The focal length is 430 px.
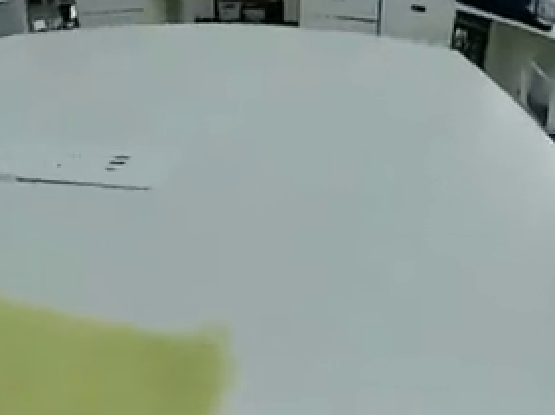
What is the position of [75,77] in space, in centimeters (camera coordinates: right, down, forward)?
(-25.5, -17.5, 49.6)

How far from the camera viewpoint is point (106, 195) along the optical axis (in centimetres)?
28.4

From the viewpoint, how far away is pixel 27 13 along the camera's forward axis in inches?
94.22

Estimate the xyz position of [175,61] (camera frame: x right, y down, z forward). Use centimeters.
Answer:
(-13.2, -20.2, 55.0)

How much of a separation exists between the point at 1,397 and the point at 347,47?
67.7cm

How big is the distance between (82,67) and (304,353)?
1.680ft

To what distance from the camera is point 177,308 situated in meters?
0.210

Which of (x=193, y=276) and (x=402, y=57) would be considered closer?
(x=193, y=276)

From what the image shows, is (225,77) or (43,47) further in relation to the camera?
(43,47)

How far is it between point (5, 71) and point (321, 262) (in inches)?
22.66

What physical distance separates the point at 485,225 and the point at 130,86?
397mm

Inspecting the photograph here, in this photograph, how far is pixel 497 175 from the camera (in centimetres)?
35.7

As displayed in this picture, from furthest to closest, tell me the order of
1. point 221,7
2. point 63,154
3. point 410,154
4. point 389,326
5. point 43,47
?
point 221,7 > point 43,47 > point 410,154 > point 63,154 > point 389,326

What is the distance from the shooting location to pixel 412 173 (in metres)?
0.345

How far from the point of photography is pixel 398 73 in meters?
0.575

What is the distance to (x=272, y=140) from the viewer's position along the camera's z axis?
0.368m

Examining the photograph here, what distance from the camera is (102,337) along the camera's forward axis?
7.25 inches

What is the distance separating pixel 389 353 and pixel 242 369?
74mm

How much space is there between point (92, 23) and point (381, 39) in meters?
1.794

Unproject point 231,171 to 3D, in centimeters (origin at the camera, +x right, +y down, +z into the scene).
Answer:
(-3.4, -2.7, 32.2)

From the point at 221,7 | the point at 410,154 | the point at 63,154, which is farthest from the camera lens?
the point at 221,7

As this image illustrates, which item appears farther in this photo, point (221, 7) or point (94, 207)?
point (221, 7)

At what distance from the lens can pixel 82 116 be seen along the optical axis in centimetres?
39.3
